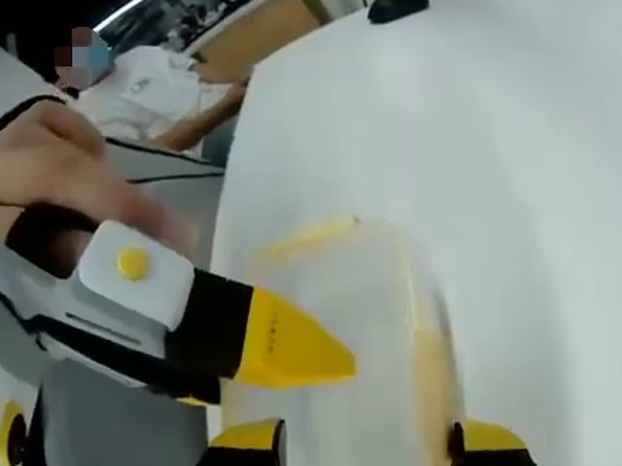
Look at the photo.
In camera coordinates, the surface at (162,401) has a depth of 24.1 centimetres.
In this image, the depth of the surface at (435,225) is roughly 19.8 centimetres.
In this image, the depth of the surface at (269,306) is roughly 7.6 centimetres.
From where the picture was taken, the surface at (590,230) is about 13.2 centimetres away.
Measured from the camera, the surface at (592,286) is 11.9 centimetres away.
A string stretched from the surface at (390,442) to the surface at (269,306) would measure 14.6 centimetres.
